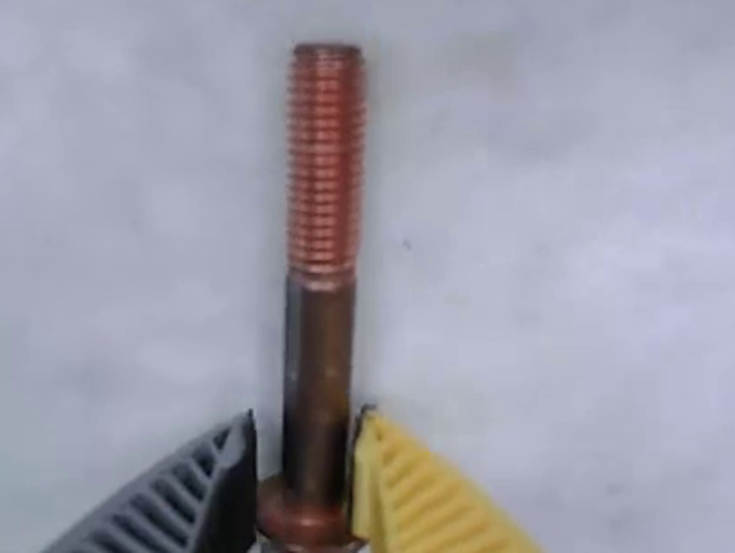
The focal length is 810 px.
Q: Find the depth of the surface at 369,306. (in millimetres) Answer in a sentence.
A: The range from the camera to the surface at 369,306 is 130mm.
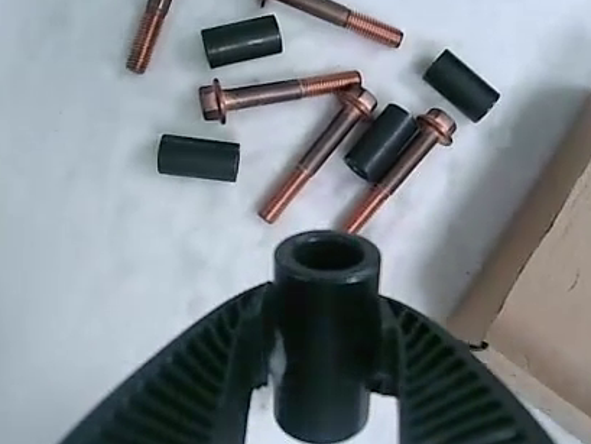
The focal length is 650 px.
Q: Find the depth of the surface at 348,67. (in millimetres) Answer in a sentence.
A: The range from the camera to the surface at 348,67 is 302mm.
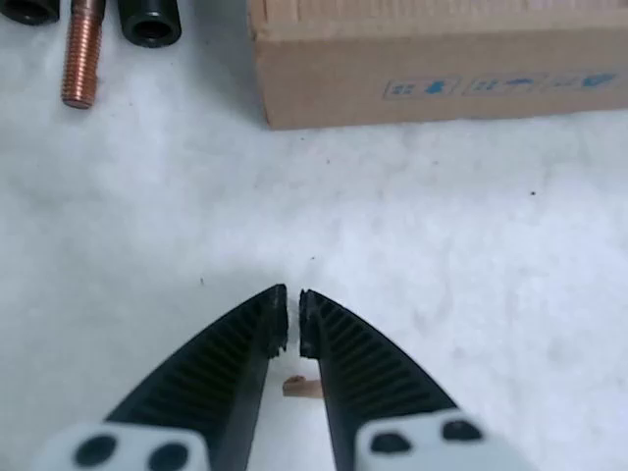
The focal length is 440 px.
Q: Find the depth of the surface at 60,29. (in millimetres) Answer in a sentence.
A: The range from the camera to the surface at 60,29 is 157mm.
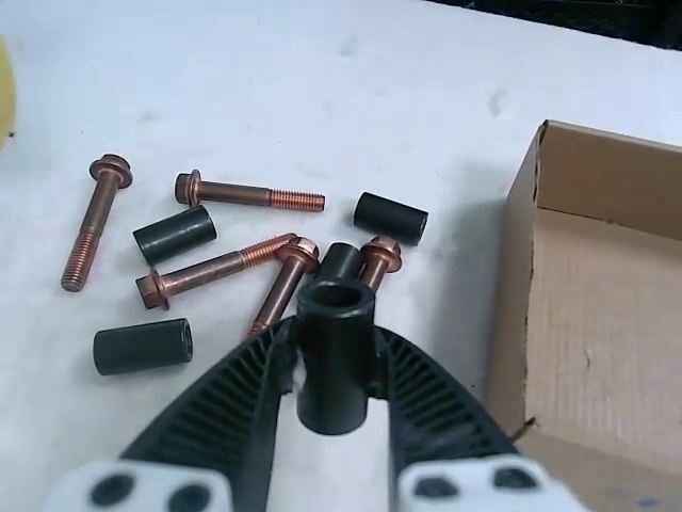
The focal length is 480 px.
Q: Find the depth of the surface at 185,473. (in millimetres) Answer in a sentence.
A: The range from the camera to the surface at 185,473 is 77mm.
